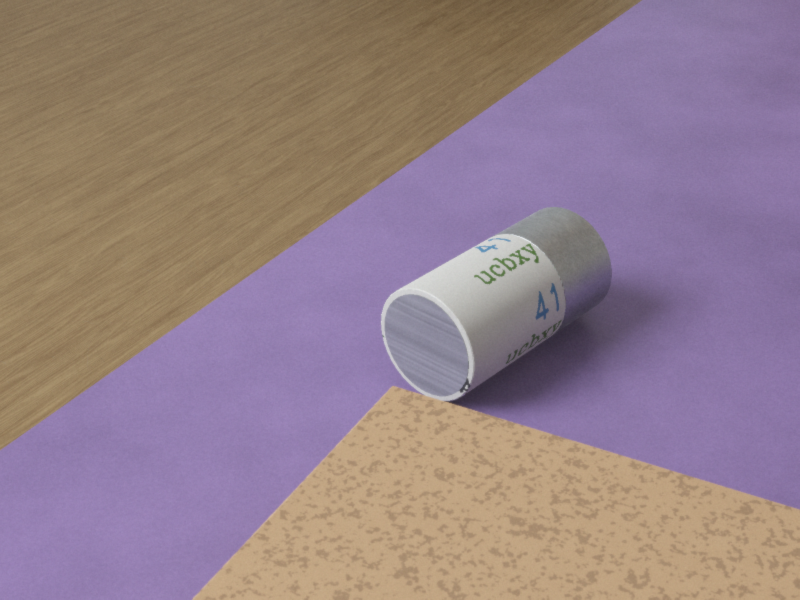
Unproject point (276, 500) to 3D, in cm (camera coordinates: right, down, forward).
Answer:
(-2.4, 3.8, 24.6)

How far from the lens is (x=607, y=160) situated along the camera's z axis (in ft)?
1.24

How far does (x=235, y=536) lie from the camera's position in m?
0.24

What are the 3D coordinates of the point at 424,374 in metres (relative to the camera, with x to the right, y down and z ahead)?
(0.005, 0.016, 0.272)

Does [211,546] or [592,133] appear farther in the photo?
[592,133]

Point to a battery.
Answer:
(495,302)

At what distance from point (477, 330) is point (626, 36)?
0.24 m

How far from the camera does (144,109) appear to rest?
219.4cm

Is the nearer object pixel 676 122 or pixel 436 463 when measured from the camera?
pixel 436 463

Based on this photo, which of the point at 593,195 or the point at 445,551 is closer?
the point at 445,551

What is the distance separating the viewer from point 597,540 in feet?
0.66

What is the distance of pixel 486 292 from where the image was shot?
0.872 feet

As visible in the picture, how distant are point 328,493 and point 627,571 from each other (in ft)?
0.16

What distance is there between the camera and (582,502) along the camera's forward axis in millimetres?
210

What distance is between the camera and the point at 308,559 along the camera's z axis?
19.8 cm

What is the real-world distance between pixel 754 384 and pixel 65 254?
1.57m

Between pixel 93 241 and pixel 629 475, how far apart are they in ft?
5.40

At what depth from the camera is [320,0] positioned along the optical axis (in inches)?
106.03
